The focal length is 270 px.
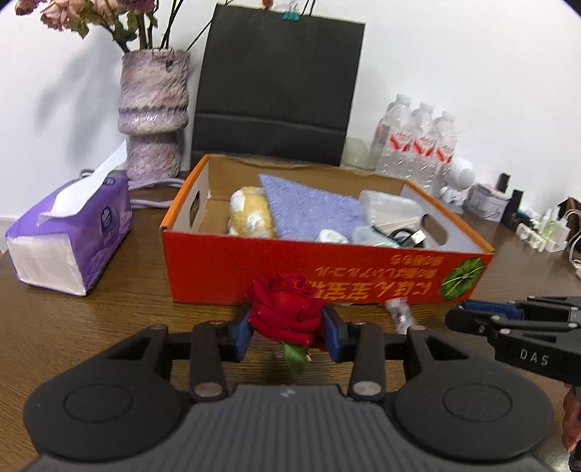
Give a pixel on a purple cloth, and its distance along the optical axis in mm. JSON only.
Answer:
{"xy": [309, 211], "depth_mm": 273}

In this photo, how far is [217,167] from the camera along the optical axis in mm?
371

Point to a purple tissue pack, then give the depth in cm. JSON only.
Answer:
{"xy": [69, 236], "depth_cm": 16.2}

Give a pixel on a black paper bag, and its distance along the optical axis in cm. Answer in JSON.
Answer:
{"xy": [280, 84], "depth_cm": 37.5}

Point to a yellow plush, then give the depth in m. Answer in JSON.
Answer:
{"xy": [251, 216], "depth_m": 0.238}

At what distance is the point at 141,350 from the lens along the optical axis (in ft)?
0.261

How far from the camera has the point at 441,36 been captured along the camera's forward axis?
409mm

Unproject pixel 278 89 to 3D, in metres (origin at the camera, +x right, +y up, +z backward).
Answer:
(-0.015, 0.243, -0.379)

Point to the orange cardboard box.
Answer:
[291, 267]

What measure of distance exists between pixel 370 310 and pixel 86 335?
24.8 cm

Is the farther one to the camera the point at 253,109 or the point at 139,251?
the point at 253,109

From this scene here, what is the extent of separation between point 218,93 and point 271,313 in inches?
14.70

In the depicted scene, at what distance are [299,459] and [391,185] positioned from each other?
44.0 cm

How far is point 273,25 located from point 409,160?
14.87 inches

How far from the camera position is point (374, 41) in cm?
42.3

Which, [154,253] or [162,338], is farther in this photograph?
[154,253]

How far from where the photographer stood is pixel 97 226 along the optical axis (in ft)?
0.674

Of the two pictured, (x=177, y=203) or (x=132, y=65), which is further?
(x=132, y=65)

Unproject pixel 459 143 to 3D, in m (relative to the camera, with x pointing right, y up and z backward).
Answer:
(0.434, 0.255, -0.554)

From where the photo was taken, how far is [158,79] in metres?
0.332

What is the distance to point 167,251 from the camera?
0.596 ft

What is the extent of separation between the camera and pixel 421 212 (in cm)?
33.0
